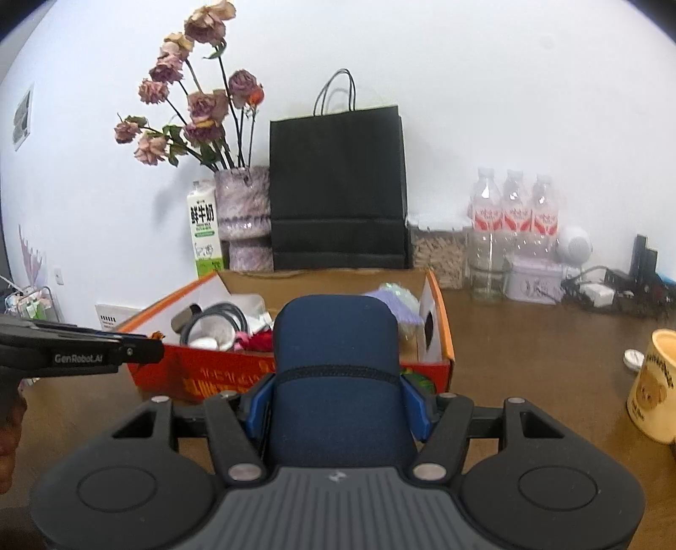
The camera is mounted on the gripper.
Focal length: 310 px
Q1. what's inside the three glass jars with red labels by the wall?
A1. those are actually clear plastic bottles with red and white labels, not glass jars.

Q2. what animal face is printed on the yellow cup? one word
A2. bear

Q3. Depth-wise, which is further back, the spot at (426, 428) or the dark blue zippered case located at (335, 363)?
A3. the dark blue zippered case located at (335, 363)

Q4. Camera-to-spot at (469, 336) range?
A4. 0.388 meters

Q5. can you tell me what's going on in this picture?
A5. a gripper is holding a dark blue case over a brown table with an open box of odds and ends, a vase of flowers, a shopping bag, some bottles and a cup.

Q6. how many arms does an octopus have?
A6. an octopus has eight arms.

